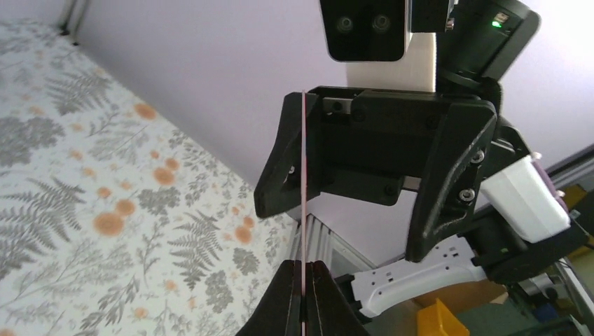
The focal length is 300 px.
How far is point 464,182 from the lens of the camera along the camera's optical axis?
147 millimetres

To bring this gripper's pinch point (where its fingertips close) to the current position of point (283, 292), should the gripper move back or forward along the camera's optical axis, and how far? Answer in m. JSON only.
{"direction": "back", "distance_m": 0.025}

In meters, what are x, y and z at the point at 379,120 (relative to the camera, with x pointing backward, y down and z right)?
(-0.166, -0.026, 0.044)

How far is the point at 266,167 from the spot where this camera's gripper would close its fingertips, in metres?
0.059

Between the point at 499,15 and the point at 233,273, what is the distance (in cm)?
52.8

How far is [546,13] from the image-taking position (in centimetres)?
53.6

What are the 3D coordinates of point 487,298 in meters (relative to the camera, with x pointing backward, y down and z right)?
(-0.882, 0.386, 0.555)

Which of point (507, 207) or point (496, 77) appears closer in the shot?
point (496, 77)

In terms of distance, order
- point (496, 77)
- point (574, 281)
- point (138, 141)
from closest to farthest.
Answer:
point (496, 77)
point (138, 141)
point (574, 281)

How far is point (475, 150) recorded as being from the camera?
0.126 meters

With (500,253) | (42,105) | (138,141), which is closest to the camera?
(500,253)

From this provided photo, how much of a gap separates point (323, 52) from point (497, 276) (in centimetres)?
49.6

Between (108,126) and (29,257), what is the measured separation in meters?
0.275

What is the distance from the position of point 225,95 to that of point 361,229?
50.4 centimetres

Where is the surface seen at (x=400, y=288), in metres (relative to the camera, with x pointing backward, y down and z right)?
(-0.457, 0.183, 0.155)

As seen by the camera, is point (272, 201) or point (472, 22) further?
point (472, 22)

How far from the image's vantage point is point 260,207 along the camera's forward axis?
13.5cm

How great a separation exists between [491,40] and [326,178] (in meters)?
0.139

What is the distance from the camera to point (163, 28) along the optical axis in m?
0.649

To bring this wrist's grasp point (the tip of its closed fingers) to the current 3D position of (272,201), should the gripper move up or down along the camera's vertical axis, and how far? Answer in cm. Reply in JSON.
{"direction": "up", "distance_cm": 1.9}

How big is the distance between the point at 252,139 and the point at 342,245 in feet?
1.268

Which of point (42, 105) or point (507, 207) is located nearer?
point (507, 207)

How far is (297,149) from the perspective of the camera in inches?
6.11

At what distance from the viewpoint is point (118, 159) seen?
0.536 metres

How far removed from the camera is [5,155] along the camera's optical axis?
0.417 m

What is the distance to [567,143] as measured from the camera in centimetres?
64.0

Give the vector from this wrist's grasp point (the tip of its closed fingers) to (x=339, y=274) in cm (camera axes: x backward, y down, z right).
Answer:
(-67.6, 23.8, 10.3)
